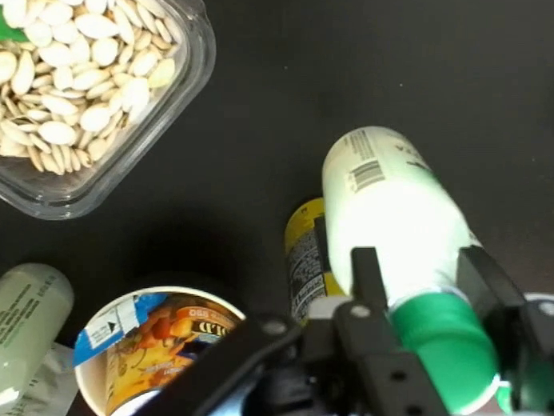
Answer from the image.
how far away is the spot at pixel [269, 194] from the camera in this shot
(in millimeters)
384 millimeters
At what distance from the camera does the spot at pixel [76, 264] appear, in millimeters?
402 millimeters
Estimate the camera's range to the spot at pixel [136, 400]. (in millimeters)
312 millimeters
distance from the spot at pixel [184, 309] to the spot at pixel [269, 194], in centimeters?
9.1 centimeters
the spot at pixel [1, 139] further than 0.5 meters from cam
nope
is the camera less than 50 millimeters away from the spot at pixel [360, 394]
nope
